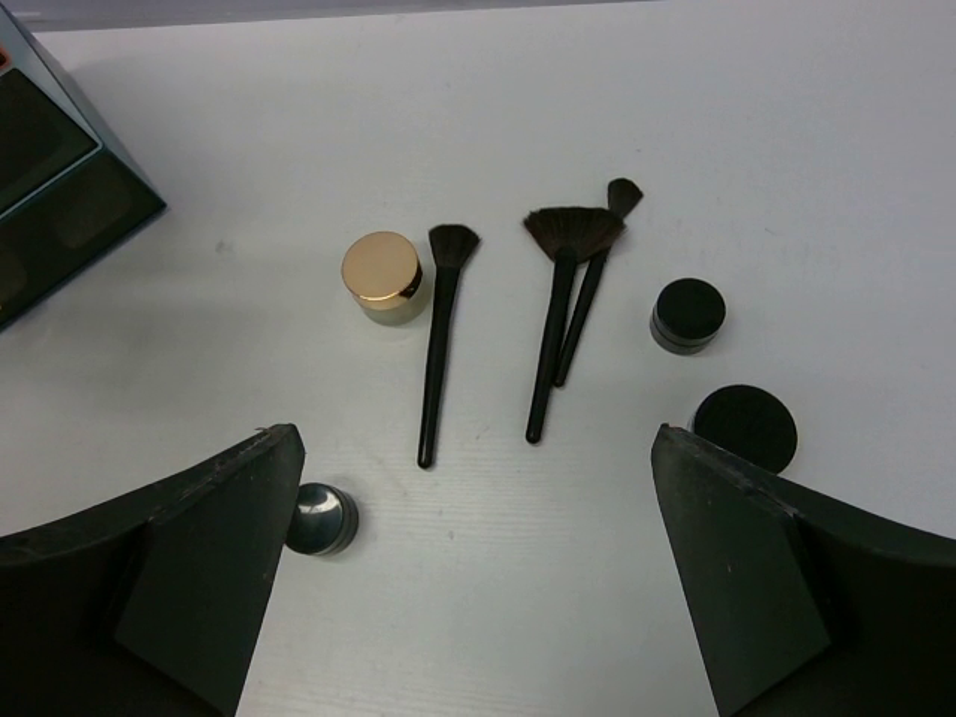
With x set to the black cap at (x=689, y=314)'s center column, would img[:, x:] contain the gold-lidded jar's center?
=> No
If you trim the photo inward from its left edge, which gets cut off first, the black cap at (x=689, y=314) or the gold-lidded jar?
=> The gold-lidded jar
